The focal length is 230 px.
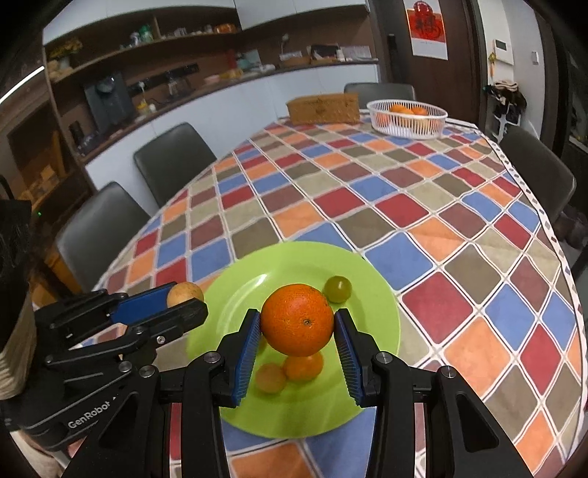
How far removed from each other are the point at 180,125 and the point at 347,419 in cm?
124.2

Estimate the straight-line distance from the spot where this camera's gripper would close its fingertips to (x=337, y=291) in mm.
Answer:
100

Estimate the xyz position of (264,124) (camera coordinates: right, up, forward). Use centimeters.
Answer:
(-26.5, 102.5, 159.2)

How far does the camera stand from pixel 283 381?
17.3 cm

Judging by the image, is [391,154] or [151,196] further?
[151,196]

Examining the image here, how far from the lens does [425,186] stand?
357 millimetres

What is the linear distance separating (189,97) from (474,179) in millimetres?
1336

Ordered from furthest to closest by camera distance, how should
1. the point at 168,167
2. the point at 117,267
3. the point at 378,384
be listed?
the point at 168,167 > the point at 117,267 > the point at 378,384

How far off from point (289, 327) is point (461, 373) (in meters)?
0.184

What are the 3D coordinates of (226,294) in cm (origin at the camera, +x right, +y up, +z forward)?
(-8.5, -4.9, 25.8)

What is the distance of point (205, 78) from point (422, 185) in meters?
1.745

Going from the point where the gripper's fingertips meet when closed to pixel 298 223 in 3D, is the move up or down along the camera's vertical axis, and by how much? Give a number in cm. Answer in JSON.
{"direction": "up", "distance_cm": 8.2}

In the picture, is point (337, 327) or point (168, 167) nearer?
point (337, 327)

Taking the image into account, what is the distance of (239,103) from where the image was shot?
1.286 m

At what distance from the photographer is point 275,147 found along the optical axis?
61.7cm

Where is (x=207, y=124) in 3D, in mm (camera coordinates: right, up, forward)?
(-528, 754, 1104)

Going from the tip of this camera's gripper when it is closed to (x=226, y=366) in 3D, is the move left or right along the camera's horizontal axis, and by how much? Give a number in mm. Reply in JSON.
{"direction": "left", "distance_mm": 28}

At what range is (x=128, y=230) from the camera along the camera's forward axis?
67.1cm

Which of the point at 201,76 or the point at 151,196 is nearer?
the point at 151,196

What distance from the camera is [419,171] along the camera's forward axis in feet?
1.297

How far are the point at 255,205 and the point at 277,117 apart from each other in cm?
171.9

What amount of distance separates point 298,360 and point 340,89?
1.857 m

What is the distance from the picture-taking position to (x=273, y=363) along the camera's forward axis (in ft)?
0.605

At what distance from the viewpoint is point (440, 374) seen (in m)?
0.063

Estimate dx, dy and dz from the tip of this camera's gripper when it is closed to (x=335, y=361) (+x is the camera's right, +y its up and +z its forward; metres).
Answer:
(0.034, -0.064, 0.062)

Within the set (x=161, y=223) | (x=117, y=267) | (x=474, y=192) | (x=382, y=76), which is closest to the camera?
(x=474, y=192)

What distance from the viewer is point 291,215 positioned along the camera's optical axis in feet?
1.195
